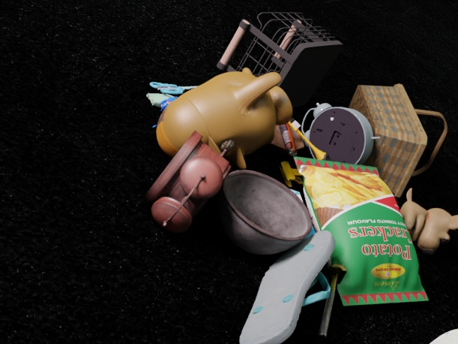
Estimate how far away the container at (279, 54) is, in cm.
141.3
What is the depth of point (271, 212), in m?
0.969
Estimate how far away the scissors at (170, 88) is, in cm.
125.5
